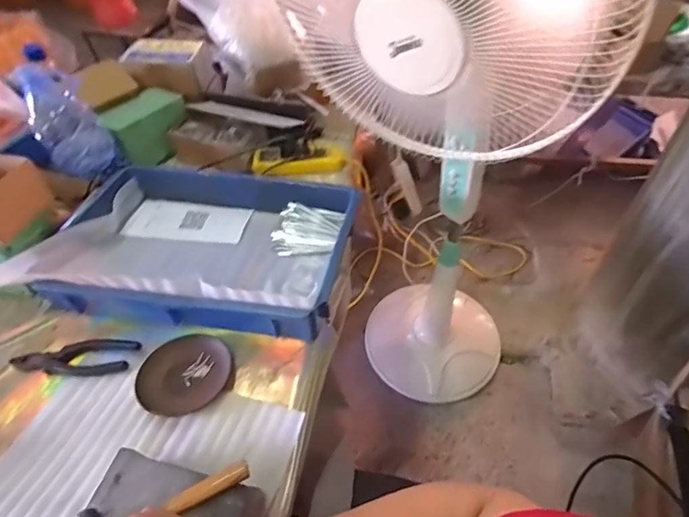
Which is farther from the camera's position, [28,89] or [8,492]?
[28,89]

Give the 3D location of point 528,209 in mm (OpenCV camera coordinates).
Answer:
(711, -187, 1595)

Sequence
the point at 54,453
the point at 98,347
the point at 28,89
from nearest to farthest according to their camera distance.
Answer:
the point at 54,453
the point at 98,347
the point at 28,89

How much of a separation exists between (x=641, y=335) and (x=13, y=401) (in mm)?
1164

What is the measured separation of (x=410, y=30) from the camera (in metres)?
0.434

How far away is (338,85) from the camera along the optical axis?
602 millimetres

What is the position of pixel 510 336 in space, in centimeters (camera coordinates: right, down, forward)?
(48.3, 22.7, 120.7)

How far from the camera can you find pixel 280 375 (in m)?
0.585

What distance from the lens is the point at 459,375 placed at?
111.2cm

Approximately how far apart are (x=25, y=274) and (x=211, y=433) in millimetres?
350

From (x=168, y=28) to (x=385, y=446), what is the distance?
92.76 inches

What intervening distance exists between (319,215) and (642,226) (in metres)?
0.722

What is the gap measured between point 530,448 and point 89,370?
3.164 feet

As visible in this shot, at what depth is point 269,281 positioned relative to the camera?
68.3 cm

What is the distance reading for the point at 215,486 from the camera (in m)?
0.437

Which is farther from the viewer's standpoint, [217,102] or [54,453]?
[217,102]

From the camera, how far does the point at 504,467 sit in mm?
991

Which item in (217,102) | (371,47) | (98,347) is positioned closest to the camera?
(371,47)

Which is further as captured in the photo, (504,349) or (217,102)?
(504,349)

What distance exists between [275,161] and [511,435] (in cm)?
86.6

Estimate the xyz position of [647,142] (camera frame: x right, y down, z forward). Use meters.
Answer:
(1.241, -0.476, 1.659)

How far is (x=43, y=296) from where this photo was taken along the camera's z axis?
70.5 cm

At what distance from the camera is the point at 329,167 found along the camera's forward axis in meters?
0.889
